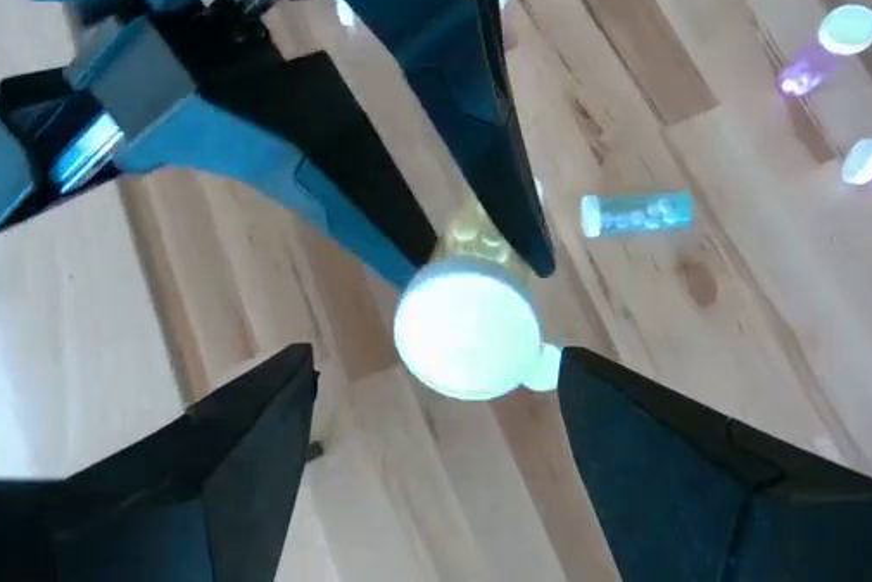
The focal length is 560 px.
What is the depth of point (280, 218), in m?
0.413
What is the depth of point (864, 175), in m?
0.333
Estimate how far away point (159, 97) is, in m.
0.120
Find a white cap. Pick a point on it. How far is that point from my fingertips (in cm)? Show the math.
Where the fingertips would meet: pixel (449, 373), depth ≈ 11.0 cm
White cap: pixel (848, 35), depth ≈ 30.3 cm
Forward = object depth − fingertip depth = 30.3 − 11.0 = 19.3 cm
Right of the fingertips ≈ 23.7 cm
Down from the fingertips ≈ -15.1 cm
Straight-line distance = √(forward² + right² + down²) = √(19.3² + 23.7² + (-15.1)²) = 34.1 cm
